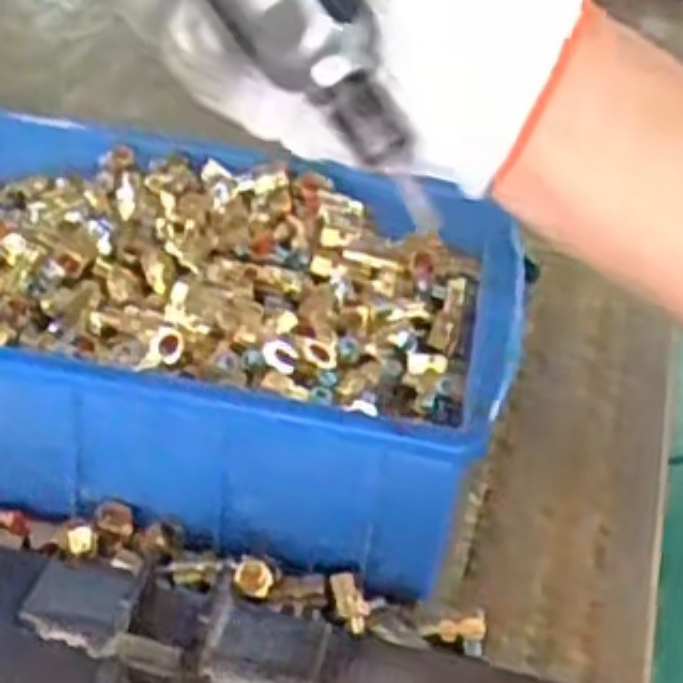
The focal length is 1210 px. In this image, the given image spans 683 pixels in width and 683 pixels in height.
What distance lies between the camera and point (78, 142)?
1.947ft

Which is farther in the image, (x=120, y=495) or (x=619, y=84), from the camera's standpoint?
(x=120, y=495)

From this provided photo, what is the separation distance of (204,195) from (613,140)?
0.723 ft

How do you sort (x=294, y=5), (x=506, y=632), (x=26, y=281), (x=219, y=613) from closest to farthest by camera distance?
(x=294, y=5) < (x=219, y=613) < (x=506, y=632) < (x=26, y=281)

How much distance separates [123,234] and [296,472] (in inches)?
6.68

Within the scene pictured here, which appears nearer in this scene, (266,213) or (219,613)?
(219,613)

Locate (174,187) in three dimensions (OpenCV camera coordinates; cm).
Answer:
(-7.7, -7.1, 55.4)

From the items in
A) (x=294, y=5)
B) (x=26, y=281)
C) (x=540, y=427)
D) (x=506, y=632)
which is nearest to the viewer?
(x=294, y=5)

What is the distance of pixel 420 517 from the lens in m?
0.422

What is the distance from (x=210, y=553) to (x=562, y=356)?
0.781 ft

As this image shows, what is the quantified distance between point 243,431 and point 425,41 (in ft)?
0.539

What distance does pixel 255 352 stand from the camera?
445mm

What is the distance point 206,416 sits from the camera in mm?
415

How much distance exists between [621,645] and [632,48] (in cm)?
21.5

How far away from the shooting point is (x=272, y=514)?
43.7 centimetres

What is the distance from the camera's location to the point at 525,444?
0.553 metres

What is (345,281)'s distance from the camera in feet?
1.654

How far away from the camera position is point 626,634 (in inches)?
18.09

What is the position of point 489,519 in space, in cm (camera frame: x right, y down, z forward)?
(6.0, 7.3, 50.4)

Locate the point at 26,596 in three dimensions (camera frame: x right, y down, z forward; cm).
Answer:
(-10.8, 8.7, 41.1)

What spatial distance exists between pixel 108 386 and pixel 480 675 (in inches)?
6.22

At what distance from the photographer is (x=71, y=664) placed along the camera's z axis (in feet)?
1.283

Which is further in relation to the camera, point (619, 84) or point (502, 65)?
point (502, 65)
